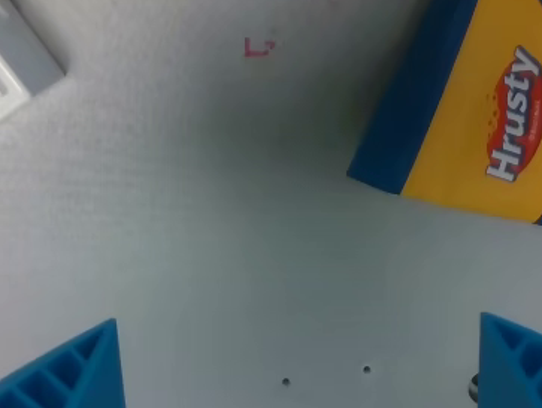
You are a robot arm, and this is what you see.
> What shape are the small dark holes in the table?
Round
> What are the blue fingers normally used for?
Gripping
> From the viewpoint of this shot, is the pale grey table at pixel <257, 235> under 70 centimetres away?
Yep
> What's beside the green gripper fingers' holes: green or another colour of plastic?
Blue
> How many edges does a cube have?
A cube has twelve edges.
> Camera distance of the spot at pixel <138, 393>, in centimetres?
40.1 centimetres
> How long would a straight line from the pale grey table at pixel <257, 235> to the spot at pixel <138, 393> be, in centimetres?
9.3 centimetres
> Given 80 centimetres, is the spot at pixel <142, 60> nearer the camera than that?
Yep
